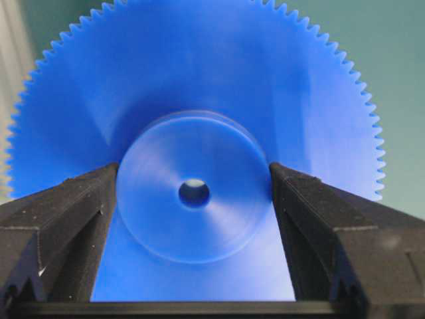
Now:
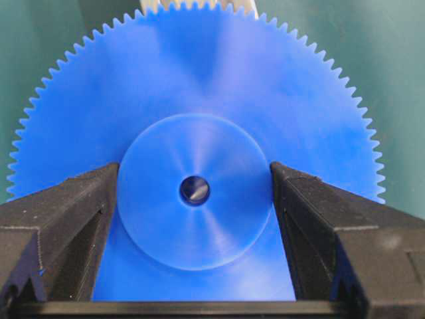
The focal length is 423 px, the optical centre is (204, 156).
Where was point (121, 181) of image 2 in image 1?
moved
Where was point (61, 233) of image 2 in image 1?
on the gripper
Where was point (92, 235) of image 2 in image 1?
on the gripper
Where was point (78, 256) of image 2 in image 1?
on the gripper
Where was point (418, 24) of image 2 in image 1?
out of view
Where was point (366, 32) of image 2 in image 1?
out of view
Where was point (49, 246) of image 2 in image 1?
on the gripper
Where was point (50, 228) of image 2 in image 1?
on the gripper
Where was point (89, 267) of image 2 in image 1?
on the gripper
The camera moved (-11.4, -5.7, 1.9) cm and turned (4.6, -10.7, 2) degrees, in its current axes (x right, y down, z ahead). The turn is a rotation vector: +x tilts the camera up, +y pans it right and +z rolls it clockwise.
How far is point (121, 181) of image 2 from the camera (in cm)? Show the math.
In image 1: it moved, so can't triangulate
Depth by eye ≈ 16.6 cm
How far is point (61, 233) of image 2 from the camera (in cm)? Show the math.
In image 1: it moves with the camera, so can't triangulate
Depth by eye ≈ 11.2 cm
